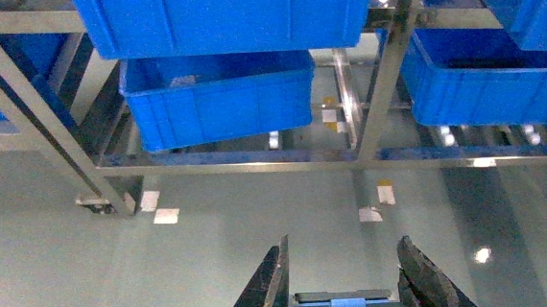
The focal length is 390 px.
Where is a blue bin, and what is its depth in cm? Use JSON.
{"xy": [195, 99], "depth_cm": 85.4}
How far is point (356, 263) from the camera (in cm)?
105.9
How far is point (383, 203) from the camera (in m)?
1.169
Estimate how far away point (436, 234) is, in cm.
111.4
